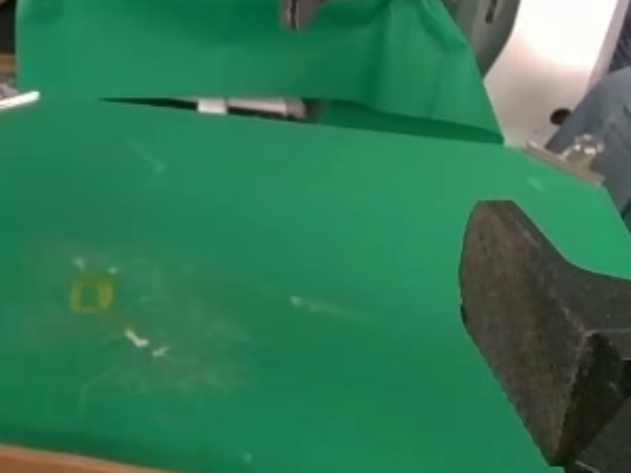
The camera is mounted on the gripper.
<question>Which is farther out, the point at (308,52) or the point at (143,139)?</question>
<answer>point at (308,52)</answer>
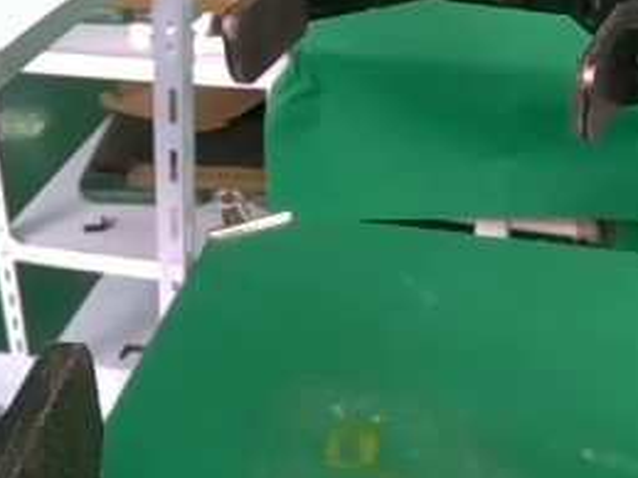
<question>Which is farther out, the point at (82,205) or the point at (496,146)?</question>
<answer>point at (82,205)</answer>
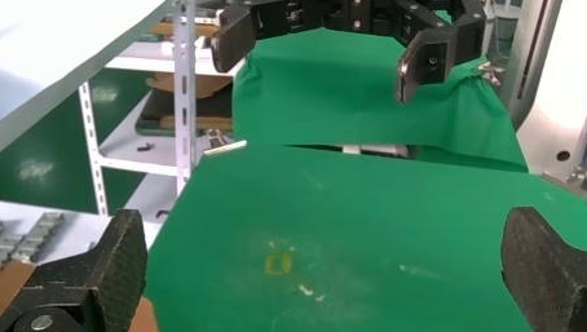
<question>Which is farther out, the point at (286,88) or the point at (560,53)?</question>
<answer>point at (560,53)</answer>
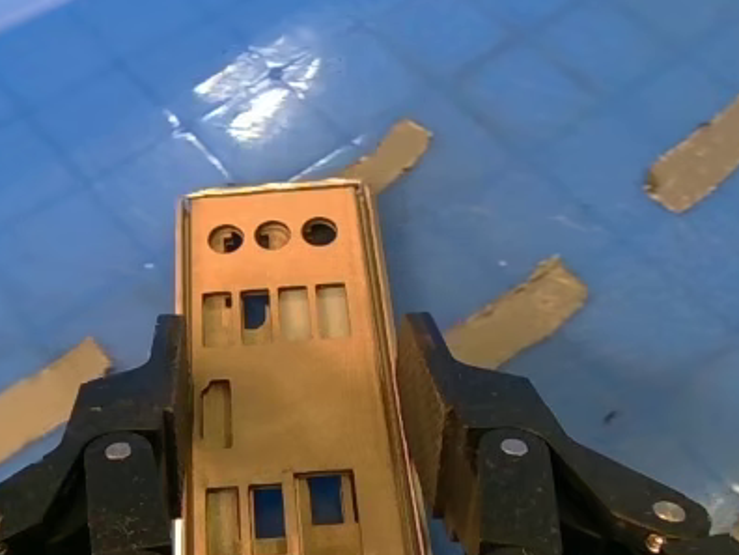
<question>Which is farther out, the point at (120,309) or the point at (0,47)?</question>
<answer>point at (0,47)</answer>
